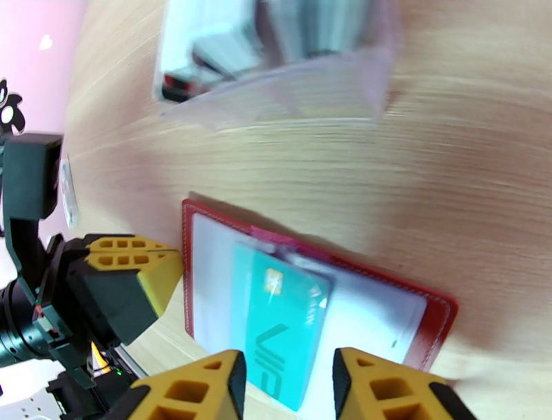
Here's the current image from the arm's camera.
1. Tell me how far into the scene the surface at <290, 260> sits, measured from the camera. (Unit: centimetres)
12.9
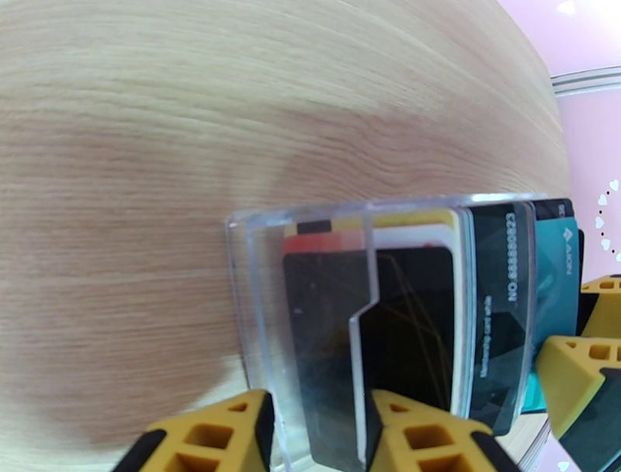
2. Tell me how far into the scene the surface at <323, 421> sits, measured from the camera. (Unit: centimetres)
10.0
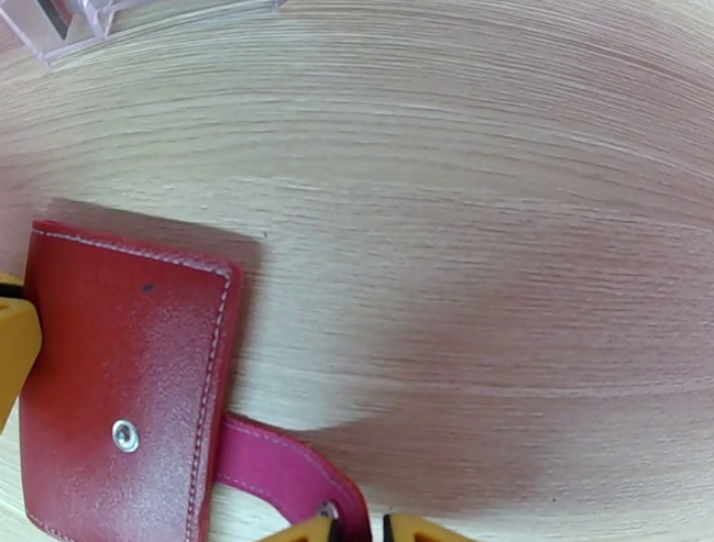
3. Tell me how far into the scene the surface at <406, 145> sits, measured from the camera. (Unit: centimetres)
11.3
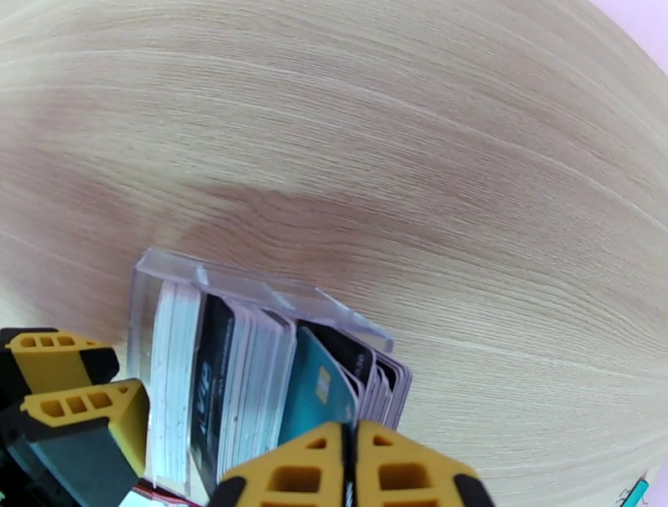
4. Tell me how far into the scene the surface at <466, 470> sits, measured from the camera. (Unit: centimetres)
6.2
